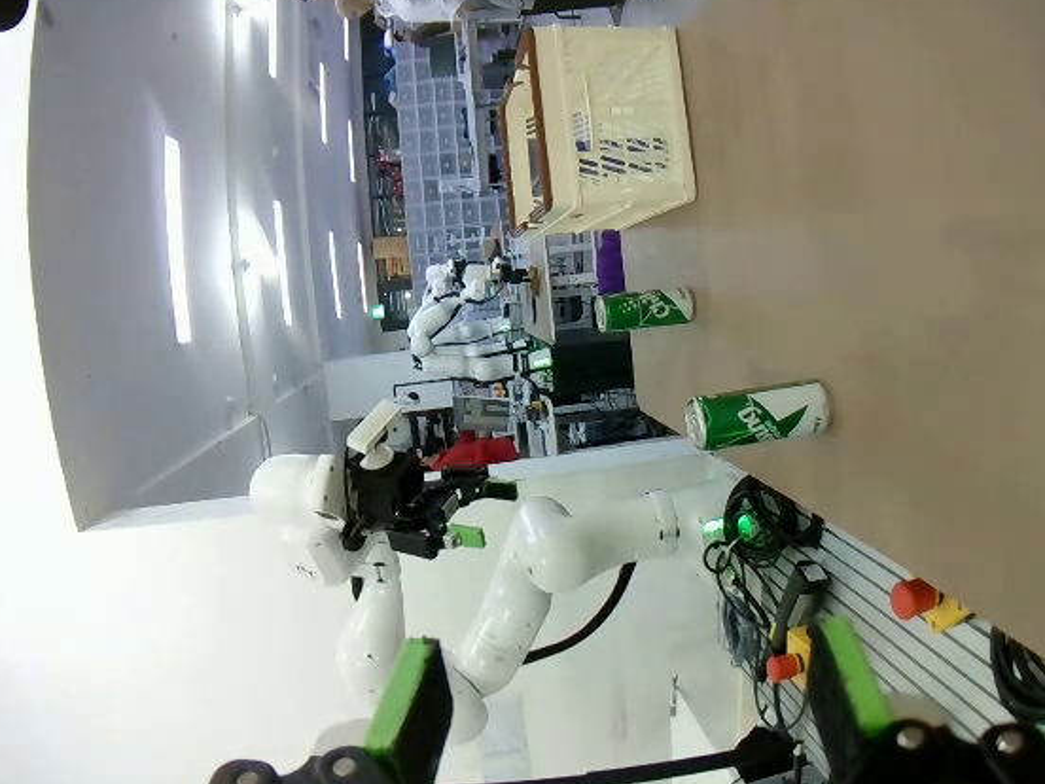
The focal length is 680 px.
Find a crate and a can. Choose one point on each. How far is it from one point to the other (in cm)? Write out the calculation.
Crate: pixel (595, 125), depth ≈ 82.5 cm
Can: pixel (779, 411), depth ≈ 61.7 cm
Offset in the image plane ≈ 40.7 cm
Depth offset = 82.5 − 61.7 = 20.8 cm
Straight-line distance = √(offset in the image plane² + depth offset²) = √(40.7² + 20.8²) = 45.7 cm
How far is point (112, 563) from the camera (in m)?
1.853
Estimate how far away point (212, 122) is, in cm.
339.0
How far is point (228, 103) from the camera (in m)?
3.600
